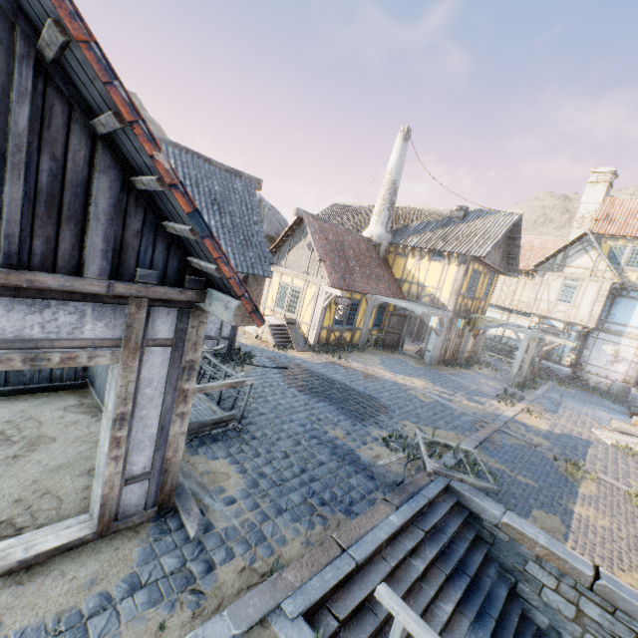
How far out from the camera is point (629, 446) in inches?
437

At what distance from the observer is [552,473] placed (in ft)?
27.1

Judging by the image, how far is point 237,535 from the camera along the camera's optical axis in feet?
13.9

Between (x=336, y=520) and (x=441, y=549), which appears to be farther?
(x=441, y=549)

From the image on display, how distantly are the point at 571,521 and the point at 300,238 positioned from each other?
42.5ft

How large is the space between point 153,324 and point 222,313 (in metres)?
0.89

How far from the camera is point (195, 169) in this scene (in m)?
9.53

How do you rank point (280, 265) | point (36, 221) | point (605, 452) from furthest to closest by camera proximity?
1. point (280, 265)
2. point (605, 452)
3. point (36, 221)

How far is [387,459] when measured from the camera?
6906 mm

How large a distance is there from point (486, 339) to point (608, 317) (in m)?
7.83

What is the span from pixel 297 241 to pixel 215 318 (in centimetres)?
650

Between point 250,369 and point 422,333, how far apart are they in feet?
53.9

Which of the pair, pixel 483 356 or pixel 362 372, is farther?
pixel 483 356

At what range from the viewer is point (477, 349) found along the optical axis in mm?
20625

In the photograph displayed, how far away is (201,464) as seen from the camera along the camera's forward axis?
5.41 m

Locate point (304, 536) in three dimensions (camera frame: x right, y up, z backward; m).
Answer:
(-0.20, -3.06, -4.48)

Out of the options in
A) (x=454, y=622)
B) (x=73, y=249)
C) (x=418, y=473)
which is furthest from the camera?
(x=418, y=473)

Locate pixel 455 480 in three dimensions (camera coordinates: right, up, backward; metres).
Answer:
(2.89, -3.44, -6.77)

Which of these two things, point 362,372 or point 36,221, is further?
point 362,372

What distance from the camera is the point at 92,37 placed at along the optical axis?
1.90 m

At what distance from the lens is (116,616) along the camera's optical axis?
307 centimetres

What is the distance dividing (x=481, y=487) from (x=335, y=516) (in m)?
3.53

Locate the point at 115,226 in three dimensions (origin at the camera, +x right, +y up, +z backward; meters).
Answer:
(-1.77, 0.80, -2.77)
